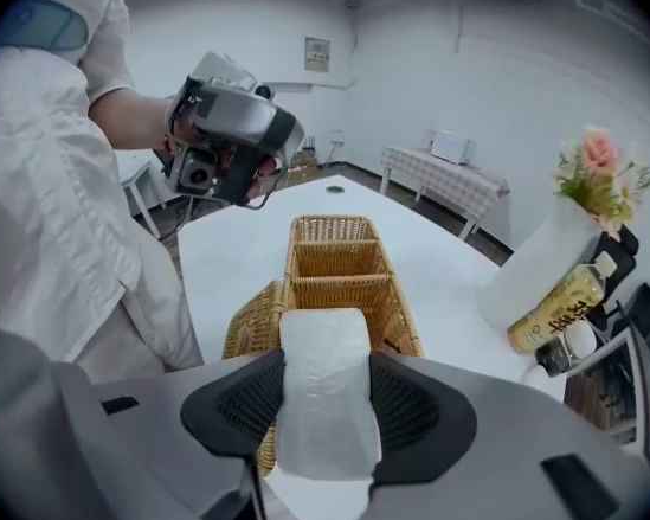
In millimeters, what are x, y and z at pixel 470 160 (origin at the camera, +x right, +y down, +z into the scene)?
(1458, -1009, 1364)

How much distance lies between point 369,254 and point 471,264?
0.941 ft

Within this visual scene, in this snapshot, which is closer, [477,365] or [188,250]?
[477,365]

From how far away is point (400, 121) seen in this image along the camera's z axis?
203.4 centimetres

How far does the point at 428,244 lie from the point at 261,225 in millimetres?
404

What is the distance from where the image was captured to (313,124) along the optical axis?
2.545 meters

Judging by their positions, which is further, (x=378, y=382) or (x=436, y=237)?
(x=436, y=237)

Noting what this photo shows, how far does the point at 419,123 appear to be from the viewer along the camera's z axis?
1.851 meters

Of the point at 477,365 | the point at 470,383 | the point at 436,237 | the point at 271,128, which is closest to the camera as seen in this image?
the point at 470,383

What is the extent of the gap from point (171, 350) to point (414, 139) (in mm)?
2912

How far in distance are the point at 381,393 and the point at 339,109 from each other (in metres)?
3.670

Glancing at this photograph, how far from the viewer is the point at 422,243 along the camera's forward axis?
38.9 cm

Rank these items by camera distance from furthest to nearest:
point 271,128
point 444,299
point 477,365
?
point 444,299 → point 477,365 → point 271,128

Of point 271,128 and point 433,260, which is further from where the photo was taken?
point 433,260

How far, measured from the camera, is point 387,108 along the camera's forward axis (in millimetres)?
2072

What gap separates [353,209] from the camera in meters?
0.484

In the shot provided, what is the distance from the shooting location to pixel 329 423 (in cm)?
8.4

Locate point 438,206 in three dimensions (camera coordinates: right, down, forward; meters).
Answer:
(1.562, -0.741, 2.168)

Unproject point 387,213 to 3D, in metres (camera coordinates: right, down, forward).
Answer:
(0.175, -0.129, 0.475)

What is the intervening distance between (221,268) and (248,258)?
5.4 cm

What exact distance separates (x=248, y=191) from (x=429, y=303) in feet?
1.013

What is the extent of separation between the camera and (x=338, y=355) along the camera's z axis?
0.099 metres

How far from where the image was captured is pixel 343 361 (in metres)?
0.098
